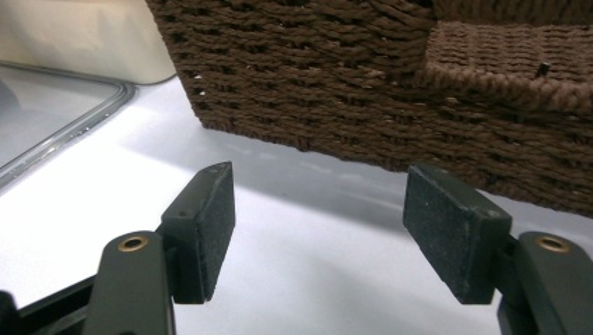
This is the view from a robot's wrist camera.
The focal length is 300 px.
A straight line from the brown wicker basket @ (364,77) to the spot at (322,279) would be 94 mm long.
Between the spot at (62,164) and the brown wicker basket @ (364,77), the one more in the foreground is the brown wicker basket @ (364,77).
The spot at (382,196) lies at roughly 160 mm from the camera.
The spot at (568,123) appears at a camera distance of 118 mm.
